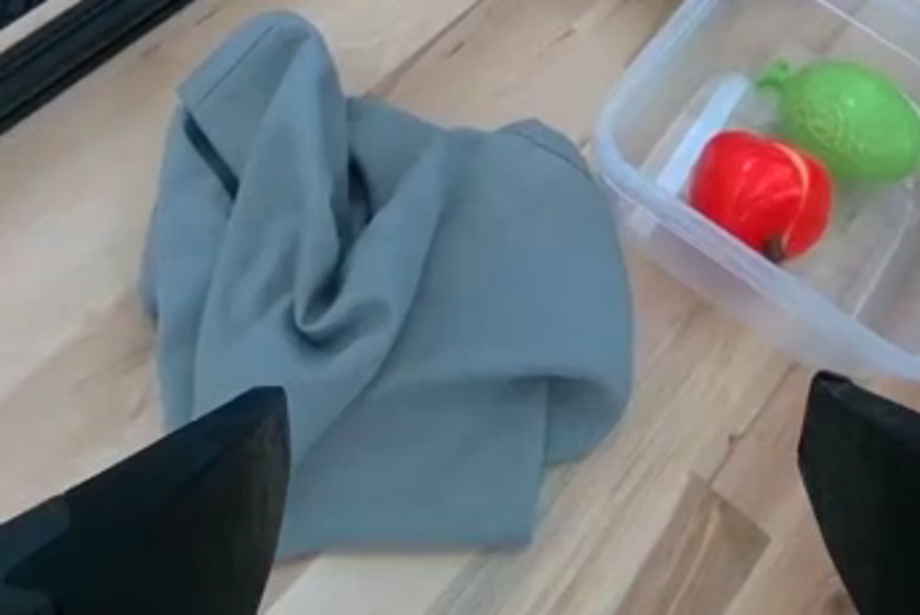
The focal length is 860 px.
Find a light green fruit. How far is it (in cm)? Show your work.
Location: (852, 115)
Edges: (777, 61), (918, 170)
Size in the image = sqrt((918 - 777)^2 + (170 - 61)^2) = 178 px
Physical size: about 8.8 cm
Distance from the camera = focal length * physical size / size in the image = 860 * 8.8 / 178 = 42.5 cm
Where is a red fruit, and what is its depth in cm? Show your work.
Location: (761, 193)
Edges: (703, 155), (824, 227)
Size in the image = sqrt((824 - 703)^2 + (227 - 155)^2) = 141 px
Physical size: about 6.0 cm
Distance from the camera = focal length * physical size / size in the image = 860 * 6.0 / 141 = 36.6 cm
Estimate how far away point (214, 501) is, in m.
0.08
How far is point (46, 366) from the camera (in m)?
0.34
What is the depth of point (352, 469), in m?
0.31
